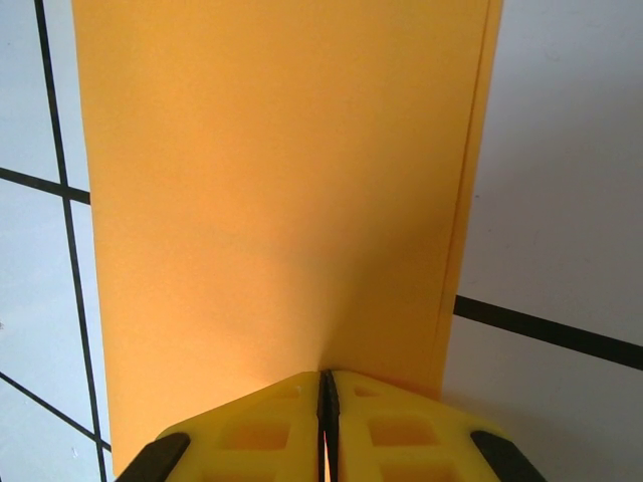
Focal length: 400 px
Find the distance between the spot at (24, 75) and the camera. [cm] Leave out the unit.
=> 11.5
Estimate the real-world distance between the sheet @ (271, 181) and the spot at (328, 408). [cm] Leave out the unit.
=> 4.9
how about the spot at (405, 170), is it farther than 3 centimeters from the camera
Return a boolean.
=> true
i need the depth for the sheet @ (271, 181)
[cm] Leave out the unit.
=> 8.5
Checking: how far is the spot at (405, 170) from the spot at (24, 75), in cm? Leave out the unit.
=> 11.6
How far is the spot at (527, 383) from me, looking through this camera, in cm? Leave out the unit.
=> 7.1
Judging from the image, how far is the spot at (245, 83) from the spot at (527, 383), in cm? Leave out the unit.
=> 7.9
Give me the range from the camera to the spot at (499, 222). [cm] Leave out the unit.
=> 6.6
